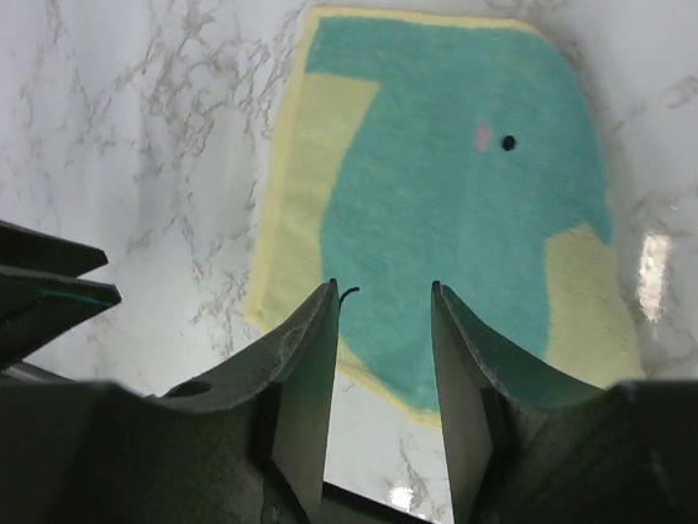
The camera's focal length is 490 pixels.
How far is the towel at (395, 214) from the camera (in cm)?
33.3
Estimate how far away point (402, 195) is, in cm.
31.5
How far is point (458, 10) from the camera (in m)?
0.29
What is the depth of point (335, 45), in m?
0.33
